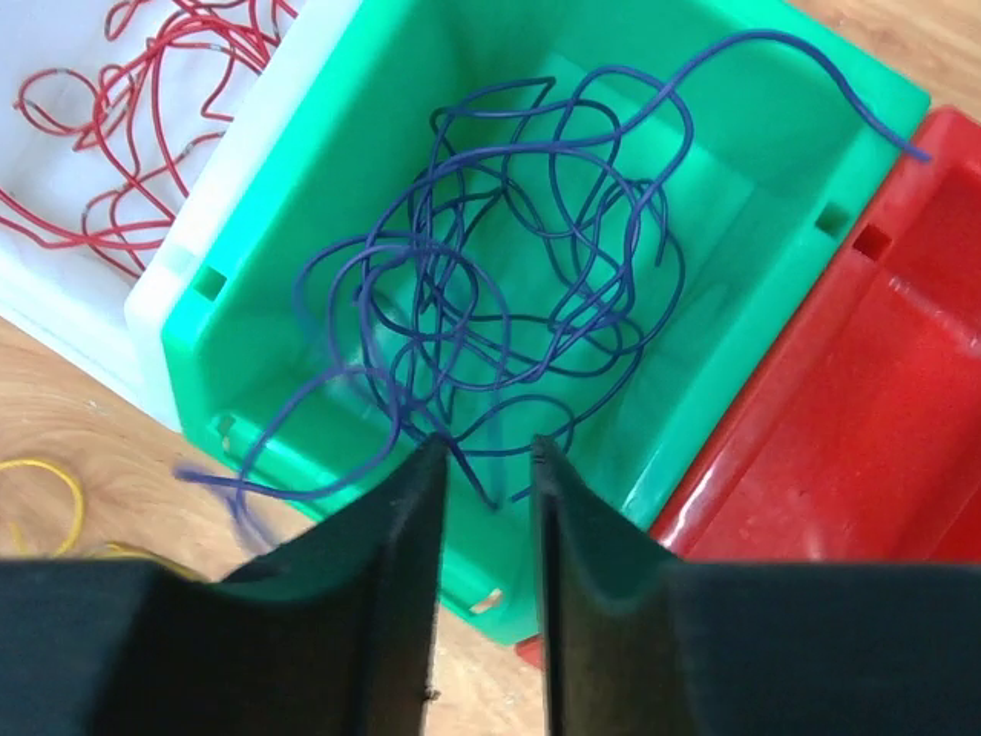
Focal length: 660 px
- how much further forward from the jaw tips to the green bin located at (779, 229)
[A] 9 millimeters [B] 28 millimeters [C] 48 millimeters [D] 16 millimeters
- C
- How far is the green bin located at (779, 229) laterally from where the fingertips are?
[A] 70 millimeters left [B] 70 millimeters right
- B
- Looking at the image, how far left or right of the fingertips is the empty red bin located at (978, 384)?
[A] 162 millimeters left [B] 162 millimeters right
- B
